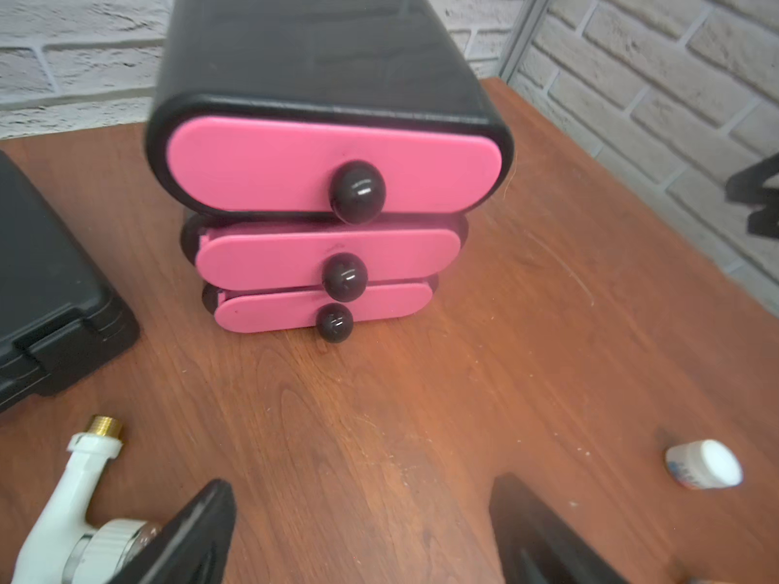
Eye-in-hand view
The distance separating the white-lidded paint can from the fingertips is 33 centimetres.
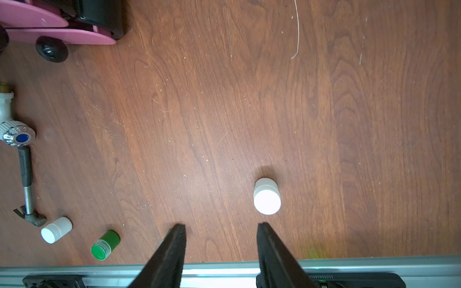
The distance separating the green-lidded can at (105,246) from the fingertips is 32 centimetres.
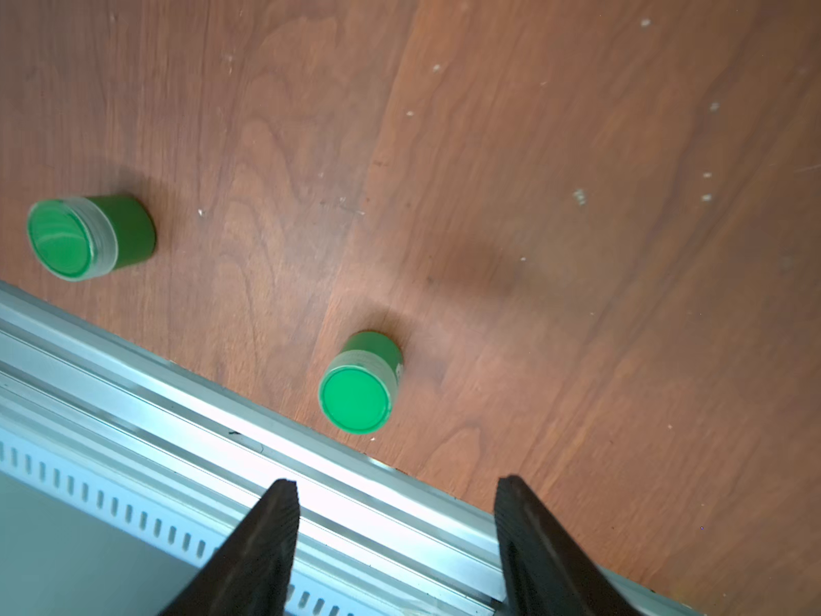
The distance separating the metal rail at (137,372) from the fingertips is 19 centimetres.
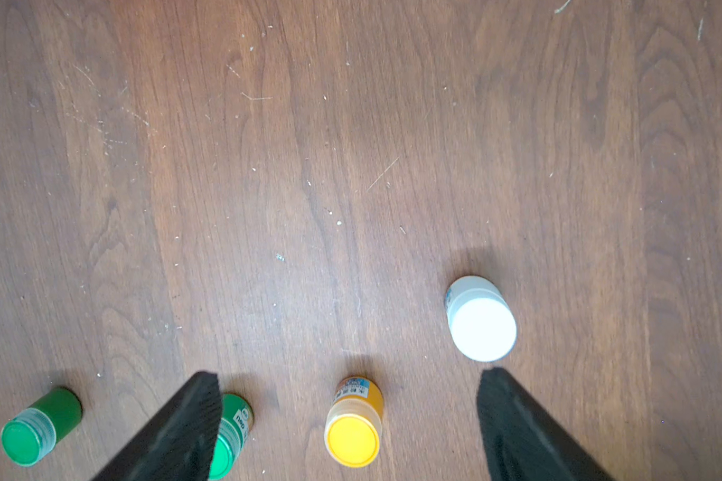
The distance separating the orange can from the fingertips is 14 centimetres.
